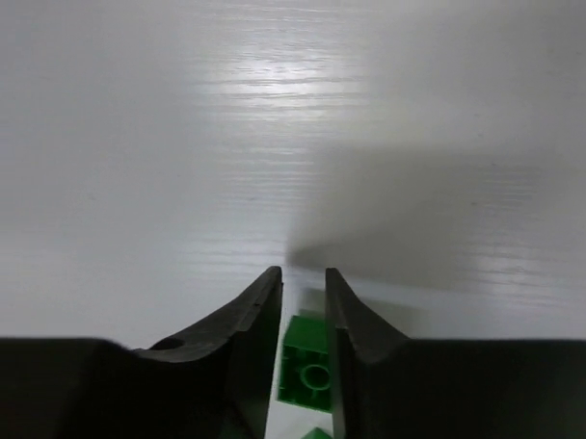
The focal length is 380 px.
The side-to-side move that centers the gripper on the single green brick at (x=306, y=370) is 0.002 meters to the right.
In this image, the depth of the single green brick at (x=306, y=370) is roughly 0.153 meters.
